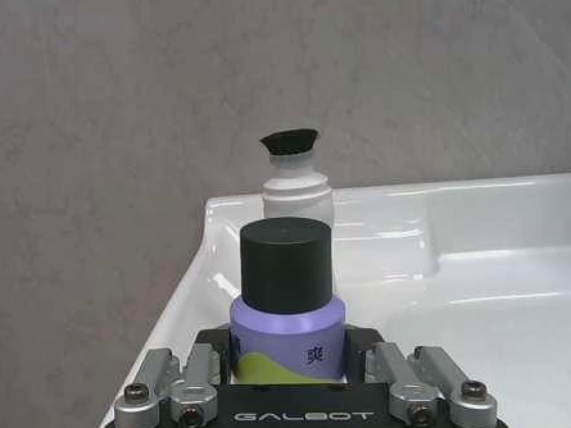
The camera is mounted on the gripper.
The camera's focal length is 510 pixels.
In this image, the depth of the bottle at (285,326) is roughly 182 millimeters.
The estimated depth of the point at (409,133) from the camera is 503 millimeters.
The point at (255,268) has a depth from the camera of 186 millimeters.
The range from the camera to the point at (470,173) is 513 millimeters.
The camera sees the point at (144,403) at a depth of 127 millimeters.
